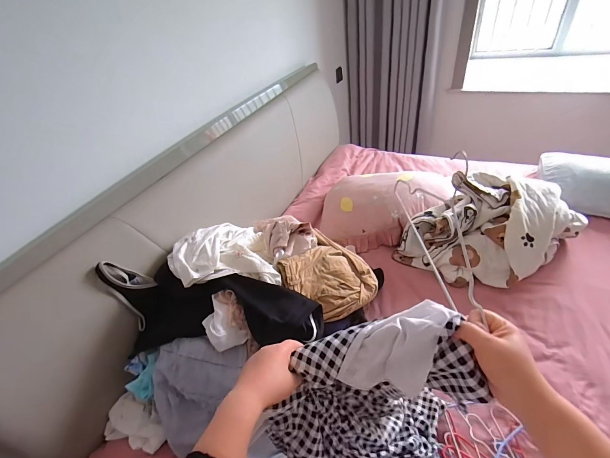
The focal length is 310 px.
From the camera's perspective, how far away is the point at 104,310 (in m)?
0.831

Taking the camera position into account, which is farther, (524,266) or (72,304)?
(524,266)

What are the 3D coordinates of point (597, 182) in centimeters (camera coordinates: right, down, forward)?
(120.6, -19.3, 127.9)

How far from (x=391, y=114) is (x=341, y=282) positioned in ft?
6.669

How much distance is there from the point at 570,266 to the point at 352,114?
1972 mm

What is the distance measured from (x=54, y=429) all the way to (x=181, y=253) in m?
0.549

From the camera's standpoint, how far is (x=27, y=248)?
0.709m

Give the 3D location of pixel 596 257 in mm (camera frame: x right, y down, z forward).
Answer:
(1064, 103, 1135)

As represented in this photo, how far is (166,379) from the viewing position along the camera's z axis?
0.783m

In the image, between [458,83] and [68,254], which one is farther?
[458,83]

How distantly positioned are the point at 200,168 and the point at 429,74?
187.7 cm

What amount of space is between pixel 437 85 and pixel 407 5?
1.840 ft

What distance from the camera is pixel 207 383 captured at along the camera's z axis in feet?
2.561

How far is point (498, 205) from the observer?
1.107 meters

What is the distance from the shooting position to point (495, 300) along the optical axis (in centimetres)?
101.7

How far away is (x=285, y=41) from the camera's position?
1.829 meters

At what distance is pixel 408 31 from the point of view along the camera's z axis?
2109 millimetres

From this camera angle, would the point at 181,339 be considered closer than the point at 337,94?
Yes

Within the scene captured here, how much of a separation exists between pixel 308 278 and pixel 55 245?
2.079 feet

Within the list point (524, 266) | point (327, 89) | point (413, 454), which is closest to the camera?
point (413, 454)

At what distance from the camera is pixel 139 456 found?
2.542 feet

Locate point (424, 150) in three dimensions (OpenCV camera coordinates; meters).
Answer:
(0.997, -0.650, 2.583)

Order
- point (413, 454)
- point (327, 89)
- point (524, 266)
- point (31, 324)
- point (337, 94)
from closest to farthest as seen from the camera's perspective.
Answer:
point (413, 454) → point (31, 324) → point (524, 266) → point (327, 89) → point (337, 94)
